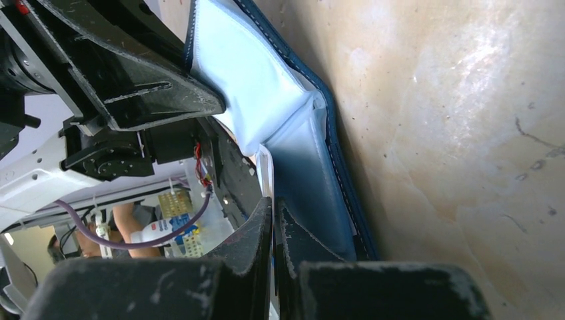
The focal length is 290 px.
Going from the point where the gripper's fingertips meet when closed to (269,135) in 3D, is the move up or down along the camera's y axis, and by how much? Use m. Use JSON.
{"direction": "up", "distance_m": 0.034}

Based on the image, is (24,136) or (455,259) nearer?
(455,259)

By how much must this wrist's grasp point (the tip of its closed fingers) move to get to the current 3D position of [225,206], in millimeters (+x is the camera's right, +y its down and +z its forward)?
(-64, 32, 193)

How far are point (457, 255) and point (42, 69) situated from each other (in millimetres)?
232

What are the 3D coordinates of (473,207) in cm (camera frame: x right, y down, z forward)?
(4.9, 1.2, 7.3)

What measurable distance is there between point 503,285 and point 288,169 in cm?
8.9

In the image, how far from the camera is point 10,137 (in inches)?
9.83

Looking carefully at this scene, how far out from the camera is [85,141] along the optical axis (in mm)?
326

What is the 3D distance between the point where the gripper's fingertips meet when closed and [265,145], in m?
0.030

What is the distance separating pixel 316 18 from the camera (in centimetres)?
11.4

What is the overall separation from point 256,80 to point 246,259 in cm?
9.0

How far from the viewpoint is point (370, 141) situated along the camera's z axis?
0.103 meters

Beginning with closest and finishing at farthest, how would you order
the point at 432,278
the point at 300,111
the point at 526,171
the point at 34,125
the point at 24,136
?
1. the point at 432,278
2. the point at 526,171
3. the point at 300,111
4. the point at 34,125
5. the point at 24,136

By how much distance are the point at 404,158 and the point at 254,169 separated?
6.09 inches

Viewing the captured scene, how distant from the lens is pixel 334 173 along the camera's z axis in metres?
0.115

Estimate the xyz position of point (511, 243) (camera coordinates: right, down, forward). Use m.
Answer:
(0.054, 0.019, 0.067)

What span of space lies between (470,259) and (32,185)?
0.425m

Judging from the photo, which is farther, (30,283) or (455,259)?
(30,283)

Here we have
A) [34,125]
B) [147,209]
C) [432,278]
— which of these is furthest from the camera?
[147,209]

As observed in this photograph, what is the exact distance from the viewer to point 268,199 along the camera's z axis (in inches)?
5.25

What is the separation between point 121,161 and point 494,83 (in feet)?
1.170

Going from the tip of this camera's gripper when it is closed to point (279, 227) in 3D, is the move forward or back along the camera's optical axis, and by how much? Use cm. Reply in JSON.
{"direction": "back", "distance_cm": 4.3}

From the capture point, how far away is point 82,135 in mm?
332

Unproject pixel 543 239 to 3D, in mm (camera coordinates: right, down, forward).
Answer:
(56, 17, 61)

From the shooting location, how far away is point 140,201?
73.8 cm

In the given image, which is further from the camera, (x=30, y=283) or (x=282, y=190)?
(x=30, y=283)

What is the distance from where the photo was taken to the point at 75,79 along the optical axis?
0.597 feet
